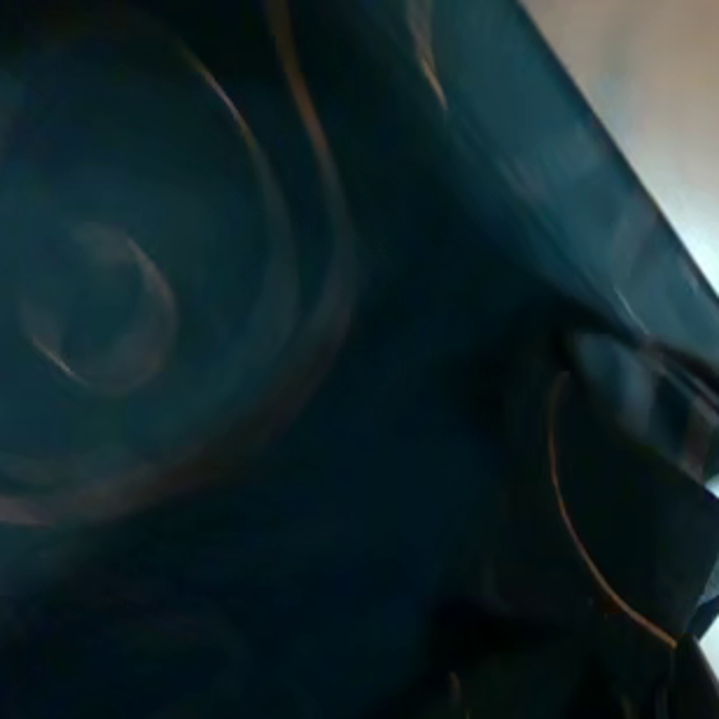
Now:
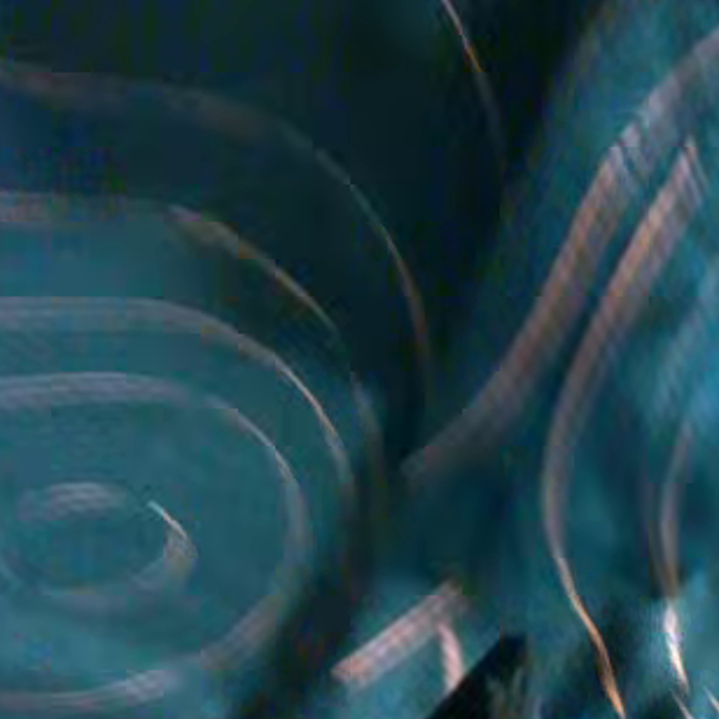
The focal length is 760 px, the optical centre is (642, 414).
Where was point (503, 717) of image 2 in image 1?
on the gripper
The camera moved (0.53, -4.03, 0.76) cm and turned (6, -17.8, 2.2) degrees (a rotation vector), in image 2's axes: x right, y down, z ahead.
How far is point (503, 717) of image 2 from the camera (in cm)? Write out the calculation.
Match in image 1: it moves with the camera, so can't triangulate
Depth by eye ≈ 8.0 cm
